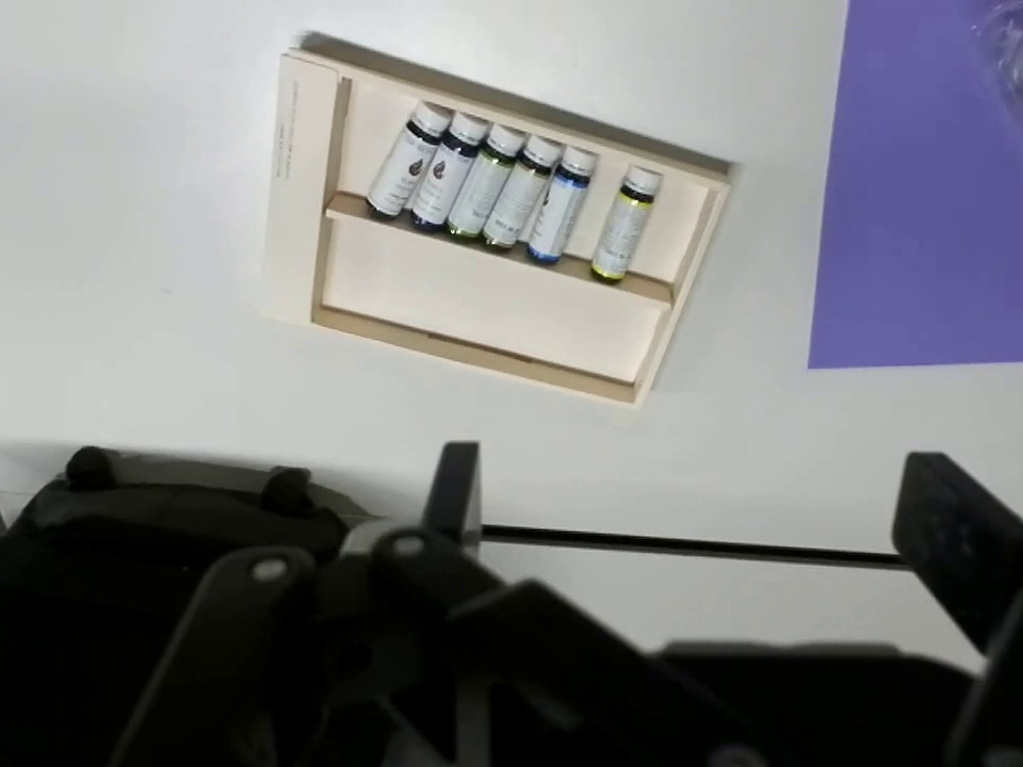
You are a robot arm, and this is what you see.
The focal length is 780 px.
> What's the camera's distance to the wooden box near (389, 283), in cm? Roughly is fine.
56 cm.
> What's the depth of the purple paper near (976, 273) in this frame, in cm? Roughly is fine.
55 cm.
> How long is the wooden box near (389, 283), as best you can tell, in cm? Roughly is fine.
29 cm.
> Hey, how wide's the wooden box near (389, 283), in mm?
191 mm.
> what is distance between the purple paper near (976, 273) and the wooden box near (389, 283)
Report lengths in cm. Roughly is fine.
42 cm.
